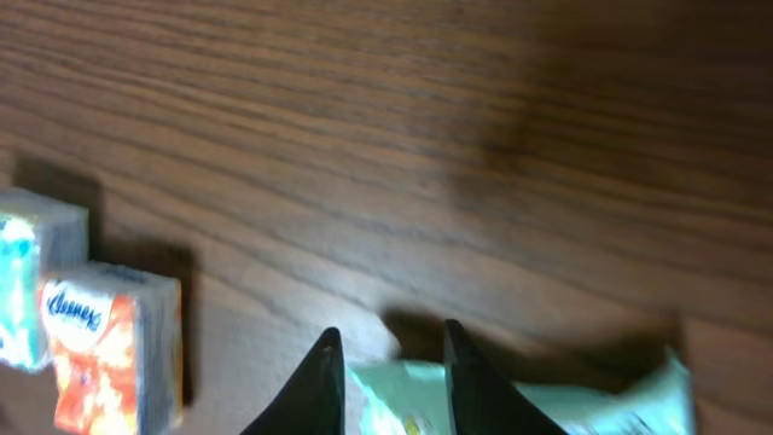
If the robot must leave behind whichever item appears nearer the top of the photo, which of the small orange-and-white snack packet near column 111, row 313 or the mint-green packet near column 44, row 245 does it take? the small orange-and-white snack packet
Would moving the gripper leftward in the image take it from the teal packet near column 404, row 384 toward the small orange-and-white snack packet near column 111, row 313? yes
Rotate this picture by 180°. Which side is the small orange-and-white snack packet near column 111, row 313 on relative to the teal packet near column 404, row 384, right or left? right
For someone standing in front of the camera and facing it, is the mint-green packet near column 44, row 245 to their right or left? right
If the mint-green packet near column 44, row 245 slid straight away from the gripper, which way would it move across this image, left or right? left
